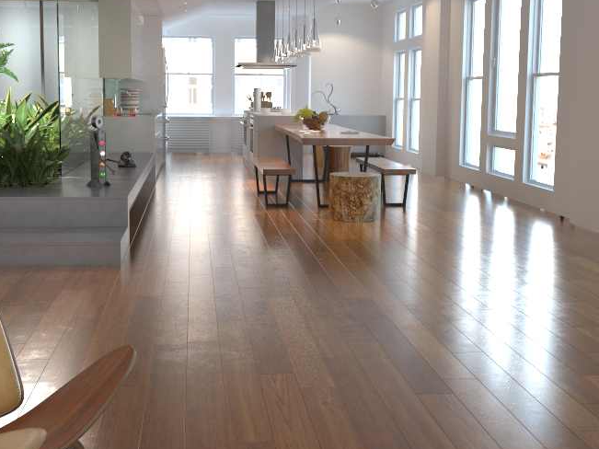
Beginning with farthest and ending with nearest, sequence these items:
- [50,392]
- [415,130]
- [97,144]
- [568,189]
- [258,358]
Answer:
[415,130] > [568,189] > [97,144] > [258,358] > [50,392]

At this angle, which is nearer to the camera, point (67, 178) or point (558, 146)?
point (67, 178)

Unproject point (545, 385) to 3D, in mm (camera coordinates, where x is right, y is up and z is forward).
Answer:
(952, -624, 3233)

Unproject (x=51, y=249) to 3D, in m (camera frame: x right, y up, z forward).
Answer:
(-1.60, -0.16, 5.24)

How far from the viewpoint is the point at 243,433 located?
273cm

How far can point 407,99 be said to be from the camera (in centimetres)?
1313

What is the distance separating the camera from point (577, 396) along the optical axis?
3.13m

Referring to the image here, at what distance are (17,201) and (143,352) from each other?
2669 millimetres

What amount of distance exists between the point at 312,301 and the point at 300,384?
4.16 ft

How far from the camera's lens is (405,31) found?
13172 millimetres

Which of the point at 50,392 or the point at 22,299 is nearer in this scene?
the point at 50,392

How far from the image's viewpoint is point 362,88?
14.8m

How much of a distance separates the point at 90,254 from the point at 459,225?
3.26 meters

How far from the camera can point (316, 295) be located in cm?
458

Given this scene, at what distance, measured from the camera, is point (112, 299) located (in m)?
4.43

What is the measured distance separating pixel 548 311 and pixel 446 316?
22.5 inches

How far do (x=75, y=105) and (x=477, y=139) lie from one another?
16.2 feet

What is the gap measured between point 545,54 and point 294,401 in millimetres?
6269

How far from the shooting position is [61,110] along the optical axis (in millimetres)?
7078

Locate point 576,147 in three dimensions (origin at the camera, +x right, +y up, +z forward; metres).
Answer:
(2.40, 0.67, 7.12)

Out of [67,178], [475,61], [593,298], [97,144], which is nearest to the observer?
[593,298]

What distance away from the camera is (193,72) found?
1508cm

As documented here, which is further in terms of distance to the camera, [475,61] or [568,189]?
[475,61]
